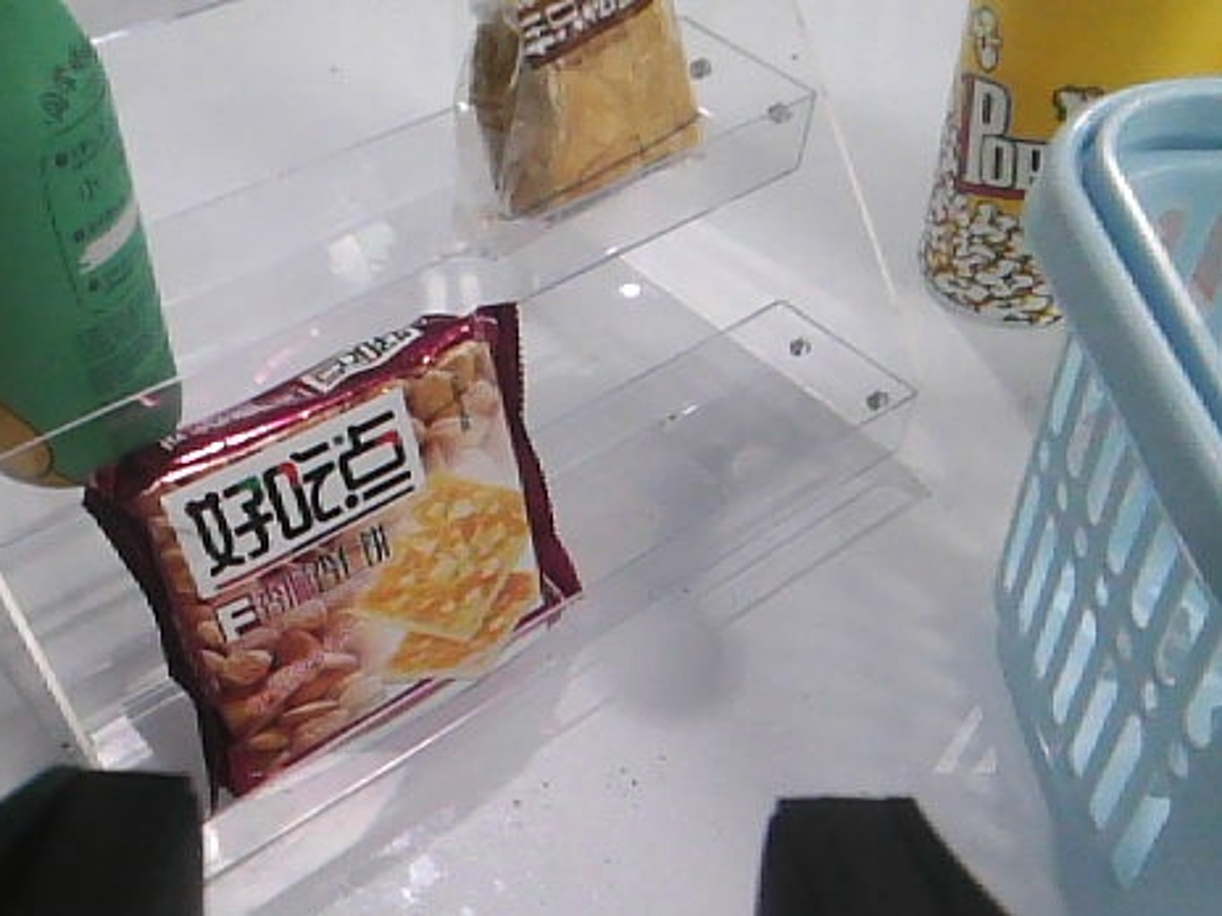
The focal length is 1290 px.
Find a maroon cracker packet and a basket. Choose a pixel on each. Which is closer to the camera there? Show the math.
Maroon cracker packet: at (343, 546), depth ≈ 39.4 cm
Basket: at (1168, 585), depth ≈ 32.7 cm
Depths: 32.7 < 39.4
Answer: basket
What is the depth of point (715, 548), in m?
0.51
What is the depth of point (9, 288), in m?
0.34
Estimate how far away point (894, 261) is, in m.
0.64
